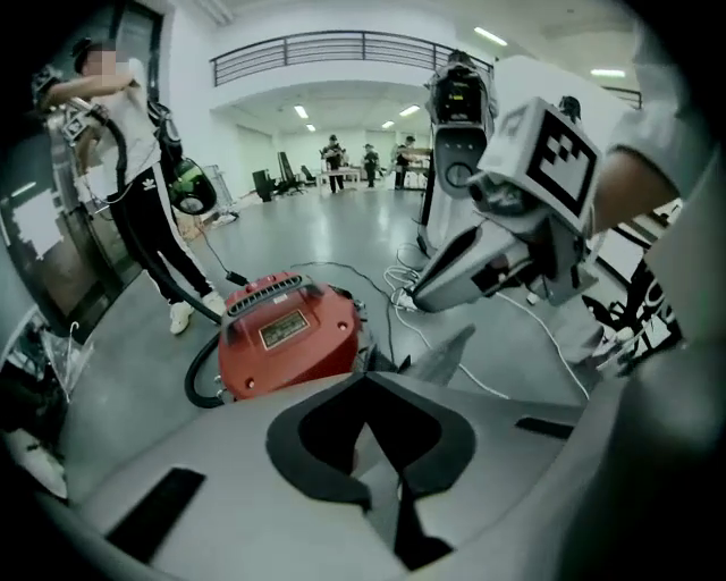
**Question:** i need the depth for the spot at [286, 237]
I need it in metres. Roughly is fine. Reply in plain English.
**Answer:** The spot at [286, 237] is at a depth of 1.62 m.

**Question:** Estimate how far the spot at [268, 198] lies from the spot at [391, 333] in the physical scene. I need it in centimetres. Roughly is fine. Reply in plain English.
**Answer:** Between the spot at [391, 333] and the spot at [268, 198], the distance is 518 cm.

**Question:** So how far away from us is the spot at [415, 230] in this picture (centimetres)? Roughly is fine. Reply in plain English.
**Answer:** The spot at [415, 230] lies at roughly 164 cm from the camera.

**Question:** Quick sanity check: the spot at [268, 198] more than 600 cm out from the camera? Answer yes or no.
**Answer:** no

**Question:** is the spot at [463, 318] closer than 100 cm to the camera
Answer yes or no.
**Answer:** yes

